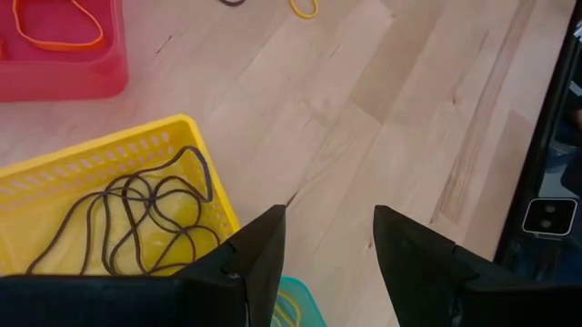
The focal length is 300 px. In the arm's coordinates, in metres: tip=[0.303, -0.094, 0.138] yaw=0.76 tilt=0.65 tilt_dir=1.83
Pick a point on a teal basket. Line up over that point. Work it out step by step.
Teal basket: at (294, 291)
Where the gripper would land: (246, 224)
Offset right in the picture ≈ 0.024 m
Offset up in the picture ≈ -0.044 m
Picture right, in the arm's axes = (cos(yaw), sin(yaw)) = (cos(0.76), sin(0.76)) = (0.725, 0.689)
Picture up, in the arm's axes = (-sin(yaw), cos(yaw)) = (-0.689, 0.725)
Move = offset right · picture right + offset up · picture up = 0.024 · (0.725, 0.689) + (-0.044) · (-0.689, 0.725) = (0.048, -0.015) m
Goal = tip + move = (0.303, -0.094) + (0.048, -0.015) = (0.351, -0.109) m
Distance to move = √(0.048² + (-0.015)²) = 0.050 m
Lined up before moving (within 0.02 m)? 0.050 ≥ 0.02, so no
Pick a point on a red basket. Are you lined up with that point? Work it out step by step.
Red basket: at (43, 75)
Where the gripper would land: (246, 224)
Offset right in the picture ≈ -0.135 m
Offset up in the picture ≈ 0.087 m
Picture right, in the arm's axes = (cos(yaw), sin(yaw)) = (cos(0.76), sin(0.76)) = (0.725, 0.689)
Picture up, in the arm's axes = (-sin(yaw), cos(yaw)) = (-0.689, 0.725)
Move = offset right · picture right + offset up · picture up = -0.135 · (0.725, 0.689) + 0.087 · (-0.689, 0.725) = (-0.158, -0.030) m
Goal = tip + move = (0.303, -0.094) + (-0.158, -0.030) = (0.145, -0.124) m
Distance to move = √((-0.158)² + (-0.030)²) = 0.161 m
Lined up (within 0.02 m)? 0.161 ≥ 0.02, so no
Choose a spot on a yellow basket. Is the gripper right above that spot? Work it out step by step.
Yellow basket: at (45, 182)
Where the gripper would land: (246, 224)
Offset right in the picture ≈ -0.130 m
Offset up in the picture ≈ 0.024 m
Picture right, in the arm's axes = (cos(yaw), sin(yaw)) = (cos(0.76), sin(0.76)) = (0.725, 0.689)
Picture up, in the arm's axes = (-sin(yaw), cos(yaw)) = (-0.689, 0.725)
Move = offset right · picture right + offset up · picture up = -0.130 · (0.725, 0.689) + 0.024 · (-0.689, 0.725) = (-0.111, -0.072) m
Goal = tip + move = (0.303, -0.094) + (-0.111, -0.072) = (0.192, -0.166) m
Distance to move = √((-0.111)² + (-0.072)²) = 0.132 m
Lined up (within 0.02 m)? 0.132 ≥ 0.02, so no
